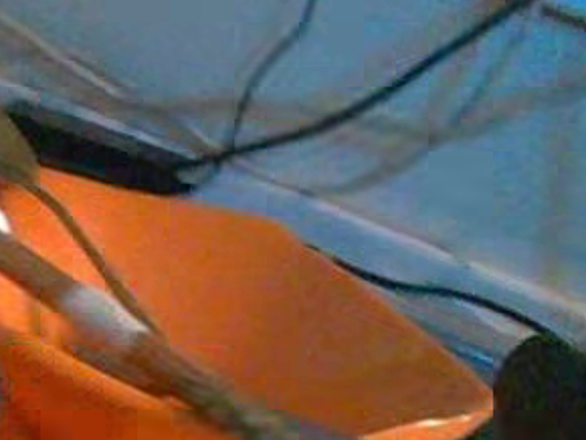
[INFO] depth to point x=350, y=305: 12.9 inches
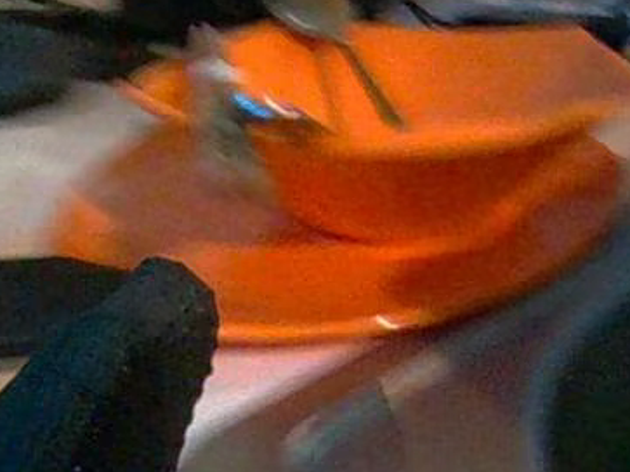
[INFO] depth to point x=141, y=363: 3.1 inches
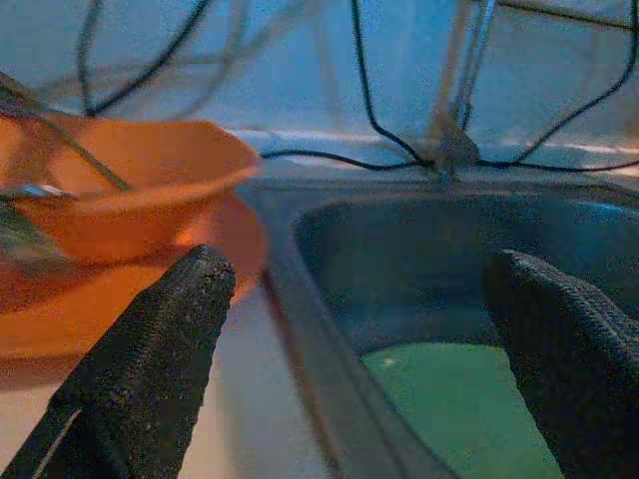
[INFO] depth to point x=301, y=212: 13.9 inches
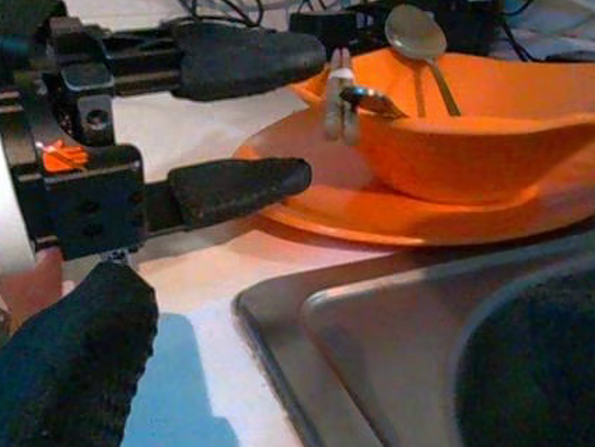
[INFO] depth to point x=492, y=254: 10.2 inches
